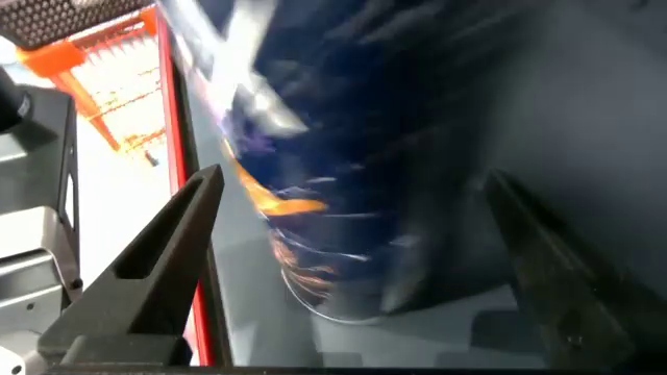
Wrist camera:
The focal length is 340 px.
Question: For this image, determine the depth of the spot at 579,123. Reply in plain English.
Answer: That's 0.187 m.

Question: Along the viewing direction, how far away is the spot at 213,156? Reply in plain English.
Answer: Close to 0.206 m.

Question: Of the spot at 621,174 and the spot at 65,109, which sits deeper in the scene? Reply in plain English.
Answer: The spot at 65,109 is farther.

